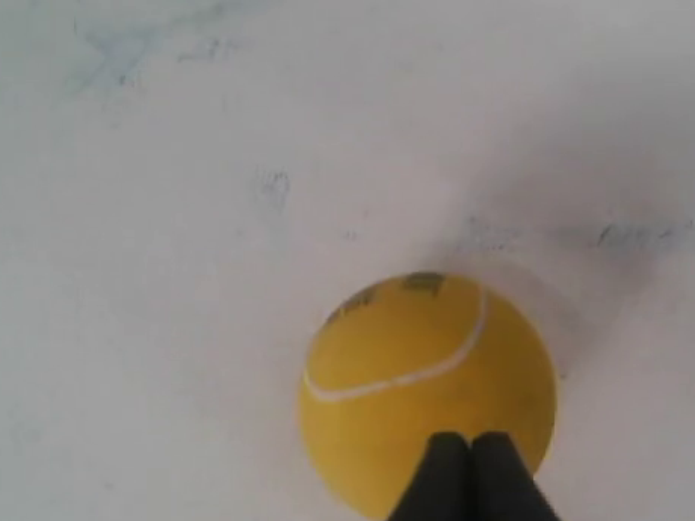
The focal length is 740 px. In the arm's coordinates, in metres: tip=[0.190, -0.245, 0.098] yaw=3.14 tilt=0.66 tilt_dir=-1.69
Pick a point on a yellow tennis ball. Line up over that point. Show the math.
Yellow tennis ball: at (425, 354)
Where the gripper would land: (437, 498)
Offset right in the image ≈ -0.006 m
Offset up in the image ≈ 0.027 m
Image right, in the arm's axes = (cos(yaw), sin(yaw)) = (cos(3.14), sin(3.14)) = (-1.000, 0.002)
Image up, in the arm's axes = (-sin(yaw), cos(yaw)) = (-0.002, -1.000)
Move = offset right × image right + offset up × image up = -0.006 × (-1.000, 0.002) + 0.027 × (-0.002, -1.000) = (0.006, -0.027) m
Target = tip + move = (0.190, -0.245) + (0.006, -0.027) = (0.196, -0.272) m
Distance to move = √(0.006² + (-0.027)²) = 0.028 m
Already lined up (within 0.02 m)? 0.028 ≥ 0.02, so no
